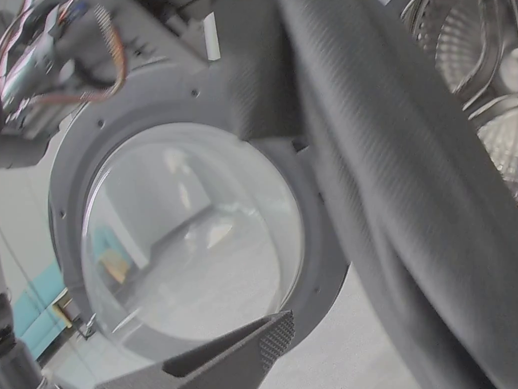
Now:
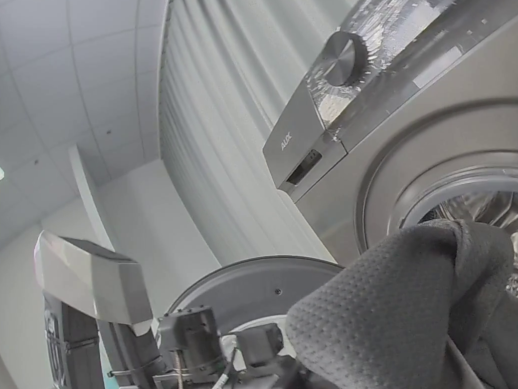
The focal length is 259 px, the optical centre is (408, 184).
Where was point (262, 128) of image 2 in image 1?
out of view
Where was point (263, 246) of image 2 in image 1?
hidden
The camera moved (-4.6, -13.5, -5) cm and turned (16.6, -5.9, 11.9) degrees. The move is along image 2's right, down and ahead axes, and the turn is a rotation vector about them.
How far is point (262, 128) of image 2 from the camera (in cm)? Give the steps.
Match in image 1: out of view, so can't triangulate
Depth ≈ 126.9 cm
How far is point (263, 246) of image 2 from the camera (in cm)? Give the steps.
Match in image 1: hidden, so can't triangulate
Depth ≈ 188.9 cm
